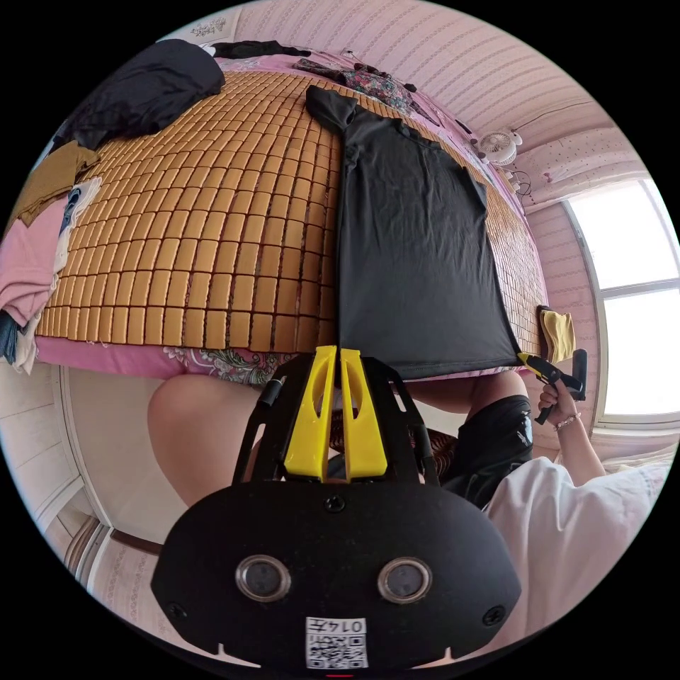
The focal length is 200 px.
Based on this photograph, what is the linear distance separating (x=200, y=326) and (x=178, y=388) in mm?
78

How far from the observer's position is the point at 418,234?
0.325m

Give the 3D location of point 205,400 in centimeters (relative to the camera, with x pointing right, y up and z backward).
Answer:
(-15.5, -6.0, -18.9)

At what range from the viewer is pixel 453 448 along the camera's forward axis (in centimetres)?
41.8

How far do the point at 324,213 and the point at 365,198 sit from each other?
8.6 cm

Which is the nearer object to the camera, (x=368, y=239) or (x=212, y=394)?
(x=212, y=394)

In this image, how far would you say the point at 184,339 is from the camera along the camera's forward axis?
181 mm

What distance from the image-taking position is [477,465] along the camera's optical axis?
323 mm

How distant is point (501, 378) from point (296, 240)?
643 millimetres

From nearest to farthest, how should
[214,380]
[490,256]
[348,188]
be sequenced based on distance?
[214,380] < [348,188] < [490,256]

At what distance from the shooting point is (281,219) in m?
0.222

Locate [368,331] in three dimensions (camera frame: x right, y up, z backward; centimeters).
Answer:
(3.5, 2.2, -26.8)

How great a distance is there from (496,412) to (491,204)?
833mm

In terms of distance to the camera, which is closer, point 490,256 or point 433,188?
point 433,188

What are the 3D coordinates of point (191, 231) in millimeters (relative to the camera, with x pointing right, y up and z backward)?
(-186, 142, -178)

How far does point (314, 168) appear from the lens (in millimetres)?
244

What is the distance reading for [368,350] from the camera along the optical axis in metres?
0.266

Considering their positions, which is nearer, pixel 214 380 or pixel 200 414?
pixel 200 414

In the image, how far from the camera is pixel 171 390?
0.176m

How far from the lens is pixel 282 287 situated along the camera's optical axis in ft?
0.720

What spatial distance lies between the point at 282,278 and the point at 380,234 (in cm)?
17.4

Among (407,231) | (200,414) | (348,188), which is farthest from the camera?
(407,231)

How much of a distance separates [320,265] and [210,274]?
137 millimetres
